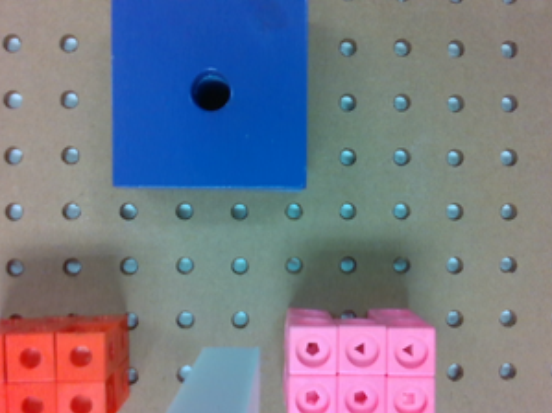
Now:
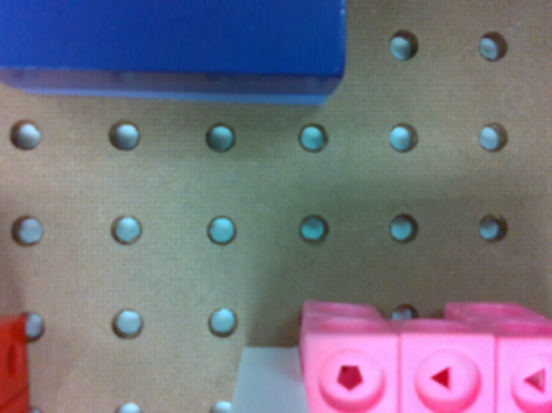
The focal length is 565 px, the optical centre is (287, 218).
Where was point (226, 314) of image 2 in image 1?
[242, 314]
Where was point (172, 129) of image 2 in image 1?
[211, 207]
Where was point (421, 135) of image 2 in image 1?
[358, 210]
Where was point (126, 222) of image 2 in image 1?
[184, 260]
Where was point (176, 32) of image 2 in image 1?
[216, 167]
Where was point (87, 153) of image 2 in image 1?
[163, 221]
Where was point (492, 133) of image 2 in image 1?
[402, 207]
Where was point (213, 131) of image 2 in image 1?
[235, 207]
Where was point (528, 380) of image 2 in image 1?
[404, 349]
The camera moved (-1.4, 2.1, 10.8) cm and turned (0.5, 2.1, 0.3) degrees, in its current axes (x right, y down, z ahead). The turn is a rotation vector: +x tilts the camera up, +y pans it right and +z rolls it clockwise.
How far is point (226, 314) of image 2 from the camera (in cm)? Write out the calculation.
In image 1: (242, 314)
Lens distortion: small
With the camera's turn undone = (242, 314) rotated by (-0.5, -2.1, -0.3) degrees = (222, 320)
Disparity in y = 320 − 314 = 6 px, too small to triangulate
Estimated depth ≈ 15.7 cm
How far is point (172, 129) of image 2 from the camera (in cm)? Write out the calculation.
In image 1: (211, 207)
Lens distortion: small
With the camera's turn undone = (211, 207) rotated by (-0.5, -2.1, -0.3) degrees = (190, 212)
Disparity in y = 212 − 129 = 83 px
Pixels from centre = 212 − 218 = -6 px
Depth = (focal length × move down − pixels from centre × move ahead) ÷ disparity = (565 × 2.1 − (-6) × 10.8) ÷ 83 = (1186.5 − (-64.8)) ÷ 83 = 1251.3 ÷ 83 = 15.1 cm
